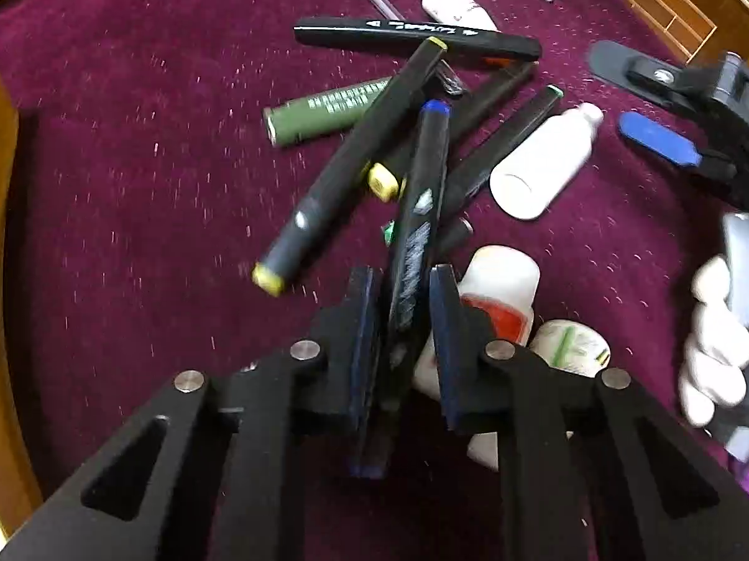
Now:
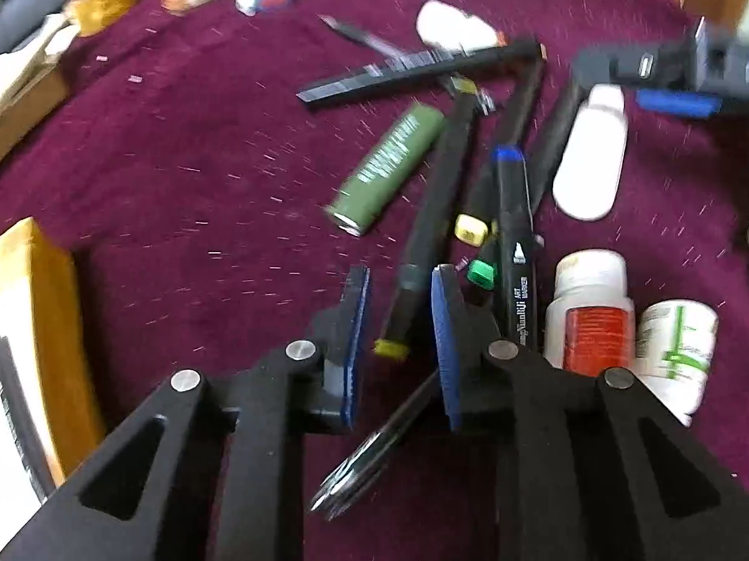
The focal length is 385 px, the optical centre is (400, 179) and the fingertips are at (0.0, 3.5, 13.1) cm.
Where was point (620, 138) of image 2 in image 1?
[582, 156]
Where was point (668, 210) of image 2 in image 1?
[604, 239]
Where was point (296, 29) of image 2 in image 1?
out of view
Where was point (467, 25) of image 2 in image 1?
[471, 8]
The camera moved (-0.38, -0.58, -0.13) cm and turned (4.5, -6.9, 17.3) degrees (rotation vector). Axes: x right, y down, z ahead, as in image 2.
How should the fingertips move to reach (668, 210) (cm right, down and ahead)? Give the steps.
Match in image 1: (604, 239)
Lens distortion: too large to triangulate
Estimated depth ≈ 17.2 cm
Right of the camera ≈ 14.6 cm
Down from the camera ≈ 1.7 cm
Offset = (right, down, depth) − fingertips = (14.6, 1.7, 17.2) − (0.0, 3.5, 13.1) = (14.6, -1.8, 4.1) cm
Would the fingertips close on that exact spot? no
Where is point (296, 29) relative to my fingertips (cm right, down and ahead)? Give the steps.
Match in image 1: out of view, so can't triangulate
Estimated depth ≈ 29.1 cm
Right of the camera ≈ -8.5 cm
Down from the camera ≈ -12.3 cm
Offset = (right, down, depth) − fingertips = (-8.5, -12.3, 29.1) − (0.0, 3.5, 13.1) = (-8.5, -15.8, 16.0) cm
Would the fingertips close on that exact spot? no
